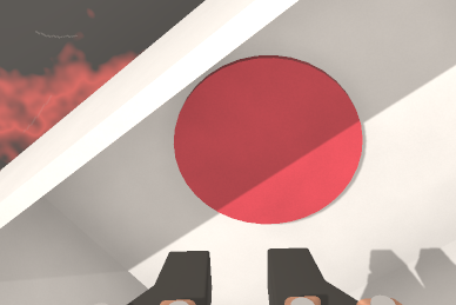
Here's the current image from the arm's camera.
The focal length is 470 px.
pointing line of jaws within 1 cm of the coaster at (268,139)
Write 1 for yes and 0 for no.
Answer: 0
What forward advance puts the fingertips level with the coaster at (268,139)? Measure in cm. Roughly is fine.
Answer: 11 cm more.
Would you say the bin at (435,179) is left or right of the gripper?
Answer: Easy: right.
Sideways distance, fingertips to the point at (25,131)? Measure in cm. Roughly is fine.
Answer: Roughly 10 cm left for the point at (25,131).
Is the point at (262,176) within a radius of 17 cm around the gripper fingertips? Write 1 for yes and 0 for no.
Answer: 1
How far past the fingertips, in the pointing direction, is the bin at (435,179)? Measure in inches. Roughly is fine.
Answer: Roughly 4 in ahead of the tips.
